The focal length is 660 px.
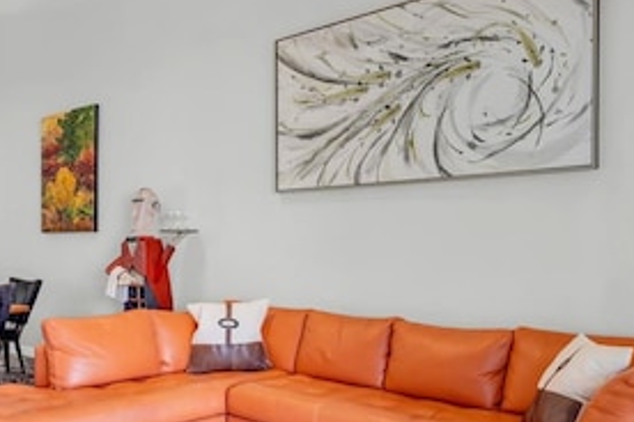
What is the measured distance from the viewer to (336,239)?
4.20 meters

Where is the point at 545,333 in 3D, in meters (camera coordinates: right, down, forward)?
(1.05, 0.58, 3.12)

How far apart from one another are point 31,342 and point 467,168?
16.7 ft

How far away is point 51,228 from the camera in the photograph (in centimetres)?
645

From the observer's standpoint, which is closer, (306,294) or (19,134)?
(306,294)

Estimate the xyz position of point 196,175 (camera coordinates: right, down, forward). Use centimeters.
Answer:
(-94, -26, 505)

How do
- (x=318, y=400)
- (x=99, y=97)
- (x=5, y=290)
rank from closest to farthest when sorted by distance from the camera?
(x=318, y=400) → (x=5, y=290) → (x=99, y=97)

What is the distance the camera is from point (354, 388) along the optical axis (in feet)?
11.4

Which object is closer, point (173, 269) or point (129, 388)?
point (129, 388)

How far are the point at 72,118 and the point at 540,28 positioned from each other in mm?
4486

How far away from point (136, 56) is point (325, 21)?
2.06 metres

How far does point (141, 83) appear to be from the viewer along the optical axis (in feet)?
18.2

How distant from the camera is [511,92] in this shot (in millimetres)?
3474

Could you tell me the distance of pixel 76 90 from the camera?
6.26 meters

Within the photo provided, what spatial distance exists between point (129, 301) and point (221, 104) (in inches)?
68.1

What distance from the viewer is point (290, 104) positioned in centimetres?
441

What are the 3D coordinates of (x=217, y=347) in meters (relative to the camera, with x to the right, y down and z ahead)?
(-0.60, 0.82, 3.85)

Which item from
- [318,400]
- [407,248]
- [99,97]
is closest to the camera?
[318,400]

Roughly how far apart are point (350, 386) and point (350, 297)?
0.72m

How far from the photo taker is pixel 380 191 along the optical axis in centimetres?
400

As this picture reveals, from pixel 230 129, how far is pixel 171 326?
1.58 metres

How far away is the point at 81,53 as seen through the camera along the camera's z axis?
622cm

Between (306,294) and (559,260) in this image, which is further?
(306,294)
